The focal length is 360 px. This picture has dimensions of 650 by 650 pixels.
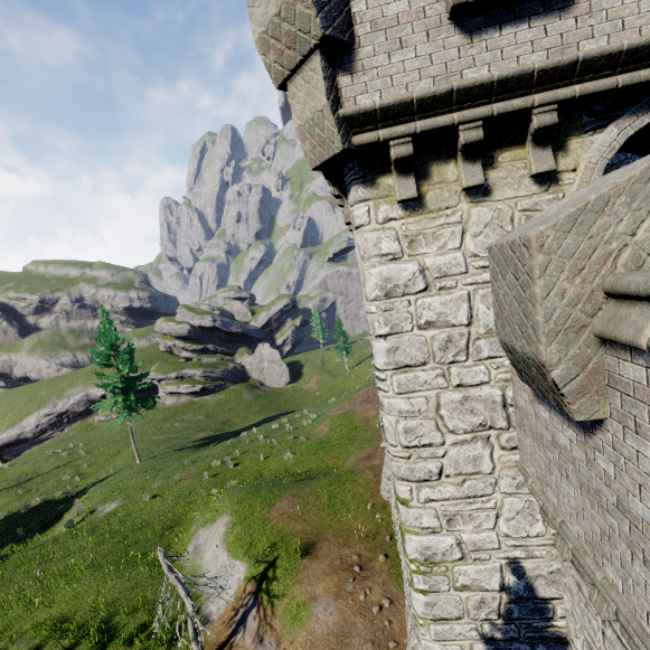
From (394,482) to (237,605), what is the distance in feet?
37.7

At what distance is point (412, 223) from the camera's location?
5754 mm

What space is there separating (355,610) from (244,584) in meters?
4.86

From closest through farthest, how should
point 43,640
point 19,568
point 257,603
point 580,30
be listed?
point 580,30 → point 257,603 → point 43,640 → point 19,568

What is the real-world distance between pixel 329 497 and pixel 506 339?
54.0 feet

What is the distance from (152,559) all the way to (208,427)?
1151 inches

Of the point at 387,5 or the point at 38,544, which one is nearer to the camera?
the point at 387,5

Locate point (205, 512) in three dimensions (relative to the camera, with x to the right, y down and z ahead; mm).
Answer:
(-6827, 10786, 20497)

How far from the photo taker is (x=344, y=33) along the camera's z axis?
196 inches

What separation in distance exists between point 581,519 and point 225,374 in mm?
62999

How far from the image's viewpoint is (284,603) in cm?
1284

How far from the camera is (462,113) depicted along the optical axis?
5.08 meters

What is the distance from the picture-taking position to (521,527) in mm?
6118

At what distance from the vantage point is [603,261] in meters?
3.02

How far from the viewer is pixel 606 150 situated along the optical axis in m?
5.13

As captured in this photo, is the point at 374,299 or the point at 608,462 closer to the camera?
the point at 608,462

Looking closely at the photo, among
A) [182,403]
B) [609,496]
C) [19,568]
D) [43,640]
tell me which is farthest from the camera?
[182,403]

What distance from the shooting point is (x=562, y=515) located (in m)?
4.52

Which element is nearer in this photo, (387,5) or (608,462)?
(608,462)

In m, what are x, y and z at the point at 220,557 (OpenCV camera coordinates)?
(-4.69, 10.56, 16.14)

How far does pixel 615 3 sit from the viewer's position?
457cm

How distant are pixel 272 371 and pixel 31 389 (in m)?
39.4

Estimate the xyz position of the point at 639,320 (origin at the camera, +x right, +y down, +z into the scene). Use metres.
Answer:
(2.36, -0.03, 2.61)
